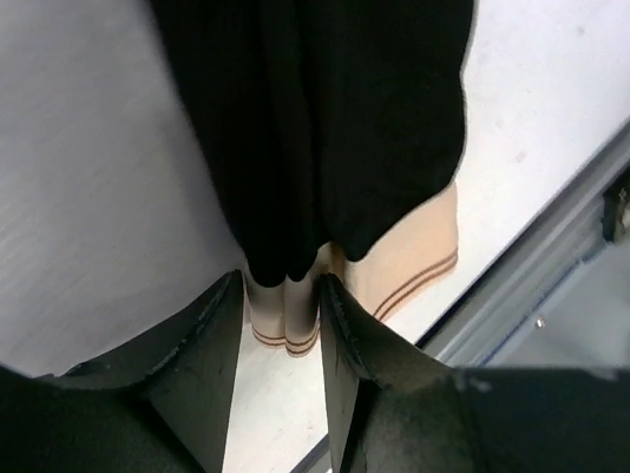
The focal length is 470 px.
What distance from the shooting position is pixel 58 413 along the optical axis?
41 millimetres

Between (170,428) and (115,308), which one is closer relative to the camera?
(170,428)

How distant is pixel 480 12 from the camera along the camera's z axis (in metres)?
0.16

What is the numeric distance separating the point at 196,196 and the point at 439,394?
0.345 feet

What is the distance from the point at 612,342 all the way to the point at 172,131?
2.035 ft

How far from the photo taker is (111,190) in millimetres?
113

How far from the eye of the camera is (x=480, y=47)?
16.7cm

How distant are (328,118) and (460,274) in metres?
0.15

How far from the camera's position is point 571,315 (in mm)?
404

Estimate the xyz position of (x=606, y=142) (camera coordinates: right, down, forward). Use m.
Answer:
(0.170, -0.055, 0.273)

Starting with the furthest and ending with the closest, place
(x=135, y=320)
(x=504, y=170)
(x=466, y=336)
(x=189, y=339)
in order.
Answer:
(x=466, y=336), (x=504, y=170), (x=135, y=320), (x=189, y=339)

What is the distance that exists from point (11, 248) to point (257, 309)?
72mm

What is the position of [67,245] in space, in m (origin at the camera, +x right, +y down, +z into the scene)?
(-0.062, 0.002, 0.114)

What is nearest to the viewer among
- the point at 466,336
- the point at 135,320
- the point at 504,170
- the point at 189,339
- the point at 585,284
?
the point at 189,339

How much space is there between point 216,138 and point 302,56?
0.102 feet

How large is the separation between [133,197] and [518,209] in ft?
0.66

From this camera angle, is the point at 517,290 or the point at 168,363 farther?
the point at 517,290

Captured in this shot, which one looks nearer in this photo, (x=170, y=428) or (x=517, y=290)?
(x=170, y=428)

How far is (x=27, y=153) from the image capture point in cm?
9.8

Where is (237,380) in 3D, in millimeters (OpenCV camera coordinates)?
(-30, 56, 179)

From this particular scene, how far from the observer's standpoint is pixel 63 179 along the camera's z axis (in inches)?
4.14

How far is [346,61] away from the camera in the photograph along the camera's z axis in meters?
0.13

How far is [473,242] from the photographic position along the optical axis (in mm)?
238
